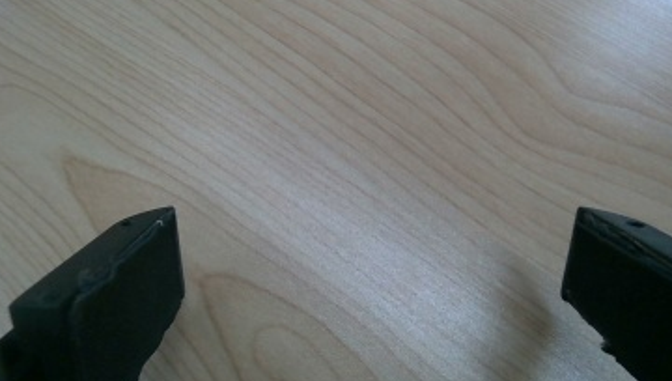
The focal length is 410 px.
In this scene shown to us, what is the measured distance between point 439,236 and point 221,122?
0.074 meters

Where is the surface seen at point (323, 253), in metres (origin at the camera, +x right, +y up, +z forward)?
(-0.003, -0.017, 0.109)

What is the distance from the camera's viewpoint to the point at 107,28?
0.469 ft

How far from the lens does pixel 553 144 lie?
0.125m

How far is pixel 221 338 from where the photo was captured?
9.9 centimetres

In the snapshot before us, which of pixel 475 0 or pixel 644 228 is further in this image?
pixel 475 0

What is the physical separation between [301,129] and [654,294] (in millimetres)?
94

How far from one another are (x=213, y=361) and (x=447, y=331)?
58 mm

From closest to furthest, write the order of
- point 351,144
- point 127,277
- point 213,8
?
point 127,277 < point 351,144 < point 213,8

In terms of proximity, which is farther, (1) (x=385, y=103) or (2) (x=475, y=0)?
(2) (x=475, y=0)

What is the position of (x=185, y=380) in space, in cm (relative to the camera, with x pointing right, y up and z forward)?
(-3.5, -4.5, 9.4)

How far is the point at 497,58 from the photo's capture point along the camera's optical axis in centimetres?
14.0

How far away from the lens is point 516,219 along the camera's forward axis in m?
0.114

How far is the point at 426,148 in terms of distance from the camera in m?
0.124

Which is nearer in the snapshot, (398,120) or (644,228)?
(644,228)

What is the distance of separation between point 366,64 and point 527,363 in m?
0.100

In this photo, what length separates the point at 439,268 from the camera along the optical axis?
0.108 meters

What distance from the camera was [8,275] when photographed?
104 millimetres

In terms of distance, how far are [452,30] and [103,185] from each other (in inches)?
4.93

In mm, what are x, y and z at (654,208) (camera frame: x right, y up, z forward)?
(92, -5, 116)

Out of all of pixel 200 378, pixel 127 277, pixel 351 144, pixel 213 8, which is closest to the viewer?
pixel 127 277

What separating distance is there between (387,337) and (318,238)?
0.102 ft

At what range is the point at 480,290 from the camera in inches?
4.14
